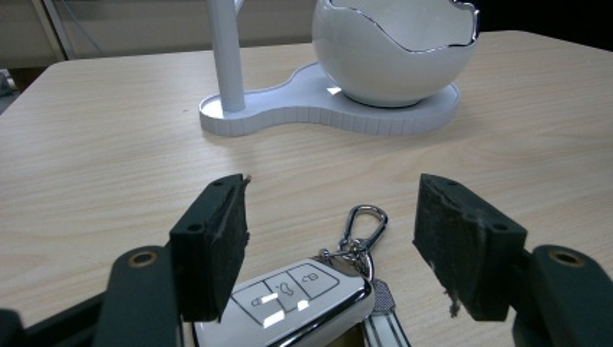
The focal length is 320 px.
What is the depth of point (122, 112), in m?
0.281
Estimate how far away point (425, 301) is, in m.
0.140
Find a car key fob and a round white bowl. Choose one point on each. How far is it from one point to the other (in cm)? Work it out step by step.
Car key fob: pixel (294, 307), depth ≈ 10.9 cm
Round white bowl: pixel (395, 45), depth ≈ 21.5 cm
Difference in the image plane ≈ 15.0 cm
Depth difference = 21.5 − 10.9 = 10.6 cm
Total distance = √(difference in the image plane² + depth difference²) = √(15.0² + 10.6²) = 18.4 cm
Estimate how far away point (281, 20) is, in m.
1.425
